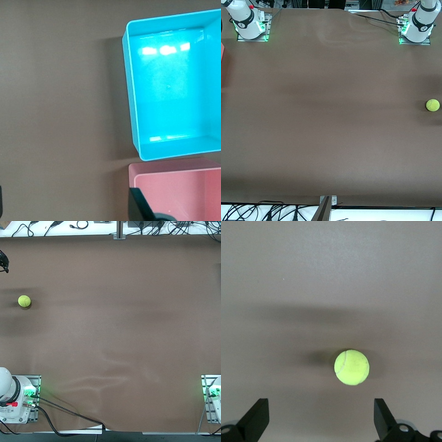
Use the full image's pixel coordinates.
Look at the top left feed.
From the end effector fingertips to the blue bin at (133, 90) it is 0.385 metres.
